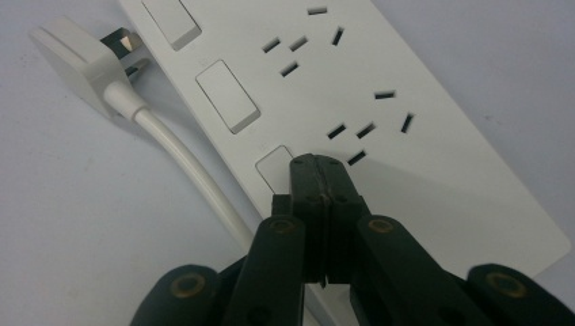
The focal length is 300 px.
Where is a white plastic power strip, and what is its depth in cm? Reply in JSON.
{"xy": [300, 78], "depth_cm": 11.7}
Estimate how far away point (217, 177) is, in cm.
14.2
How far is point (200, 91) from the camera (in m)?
0.120
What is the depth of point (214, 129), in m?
0.118
